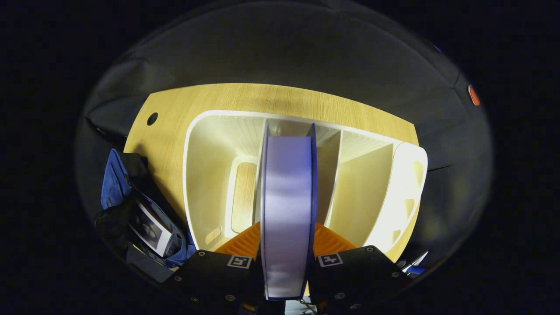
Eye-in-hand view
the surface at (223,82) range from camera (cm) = 33.7
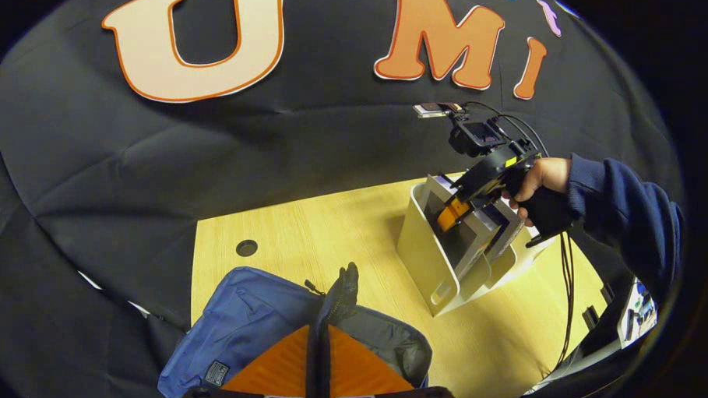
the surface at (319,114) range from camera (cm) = 48.7
